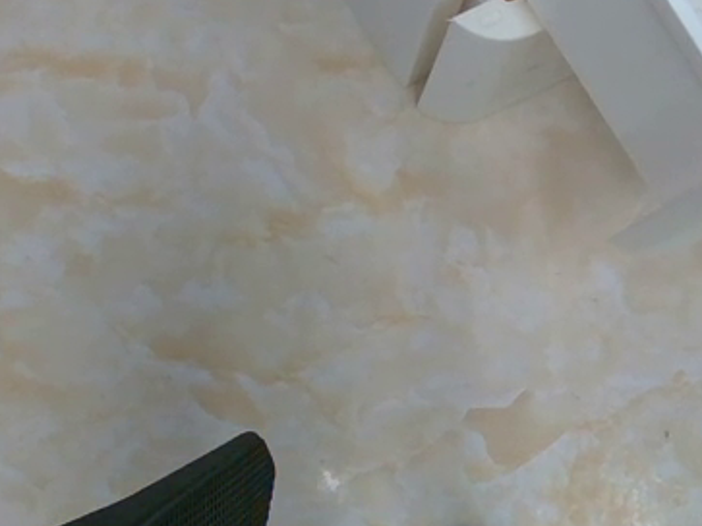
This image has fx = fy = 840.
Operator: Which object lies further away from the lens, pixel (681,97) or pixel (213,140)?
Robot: Pixel (213,140).
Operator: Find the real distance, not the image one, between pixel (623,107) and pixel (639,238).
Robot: ~5.2 centimetres.
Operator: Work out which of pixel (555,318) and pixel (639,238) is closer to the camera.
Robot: Pixel (639,238).
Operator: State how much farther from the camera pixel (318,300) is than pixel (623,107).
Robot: ~7.8 centimetres.
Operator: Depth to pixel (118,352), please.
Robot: ~33.0 centimetres.
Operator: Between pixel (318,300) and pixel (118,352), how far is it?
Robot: ~7.6 centimetres.
